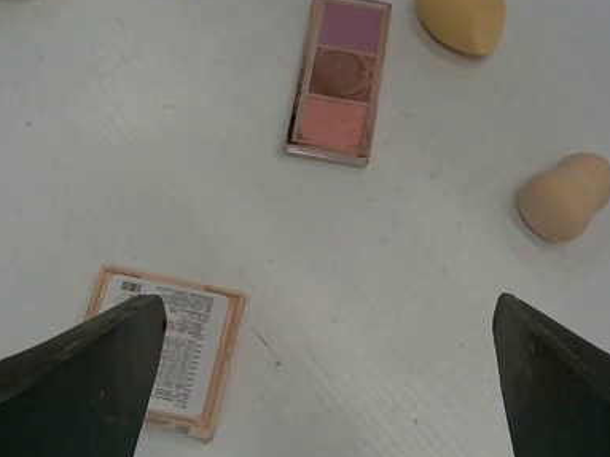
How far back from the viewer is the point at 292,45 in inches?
14.42

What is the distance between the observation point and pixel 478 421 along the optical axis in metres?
0.30

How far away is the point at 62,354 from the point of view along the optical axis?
0.11 meters

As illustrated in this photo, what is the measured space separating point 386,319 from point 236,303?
75mm

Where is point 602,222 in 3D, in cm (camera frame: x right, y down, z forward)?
(16.6, -0.4, 33.5)

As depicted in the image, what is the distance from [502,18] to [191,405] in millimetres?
272

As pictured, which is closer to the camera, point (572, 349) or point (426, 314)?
point (572, 349)

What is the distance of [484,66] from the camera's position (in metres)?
0.37

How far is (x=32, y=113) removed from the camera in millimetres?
346

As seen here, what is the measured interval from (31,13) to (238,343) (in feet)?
0.74

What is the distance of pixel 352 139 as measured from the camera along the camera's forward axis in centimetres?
34.1

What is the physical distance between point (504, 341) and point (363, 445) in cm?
17.2

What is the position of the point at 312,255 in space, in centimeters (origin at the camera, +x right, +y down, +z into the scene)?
(0.5, 1.4, 32.4)

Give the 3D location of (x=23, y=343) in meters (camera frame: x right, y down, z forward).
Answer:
(-0.134, 0.055, 0.305)

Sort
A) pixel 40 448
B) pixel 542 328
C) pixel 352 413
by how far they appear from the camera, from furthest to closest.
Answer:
pixel 352 413 > pixel 542 328 > pixel 40 448

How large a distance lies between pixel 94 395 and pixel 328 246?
8.60 inches

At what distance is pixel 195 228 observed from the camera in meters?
0.33

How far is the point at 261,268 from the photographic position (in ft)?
1.05

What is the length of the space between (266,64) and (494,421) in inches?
9.03

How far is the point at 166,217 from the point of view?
12.94 inches

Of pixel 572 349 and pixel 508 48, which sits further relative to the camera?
pixel 508 48

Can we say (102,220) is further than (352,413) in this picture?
Yes

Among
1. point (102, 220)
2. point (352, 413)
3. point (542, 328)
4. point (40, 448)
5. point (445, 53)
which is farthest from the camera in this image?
point (445, 53)
